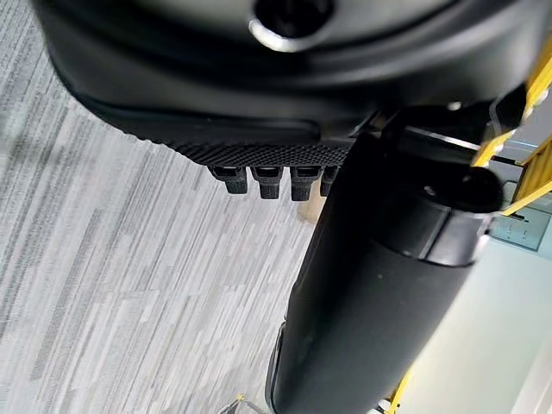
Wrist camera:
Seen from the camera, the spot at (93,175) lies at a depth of 64.8 cm.
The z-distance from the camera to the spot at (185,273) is 107.3 cm.
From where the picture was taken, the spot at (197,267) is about 112.6 cm away.
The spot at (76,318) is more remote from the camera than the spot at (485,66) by 70.0 cm.
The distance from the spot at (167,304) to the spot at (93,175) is 59.9 cm.
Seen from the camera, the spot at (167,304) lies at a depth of 104.2 cm.
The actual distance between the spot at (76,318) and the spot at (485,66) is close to 99.6 cm.
